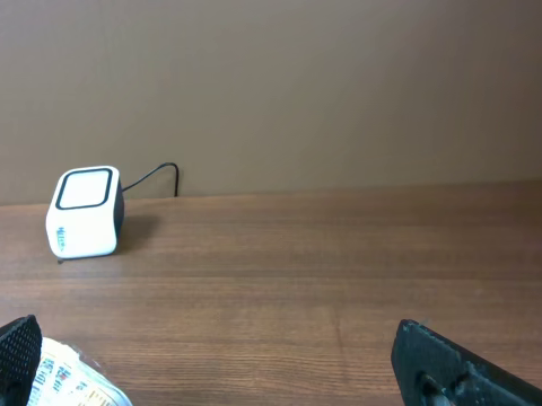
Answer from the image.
The white barcode scanner lies at roughly 473 millimetres from the camera.
In the left-right direction, the white barcode scanner is displaced from the claw by 171 millimetres left.
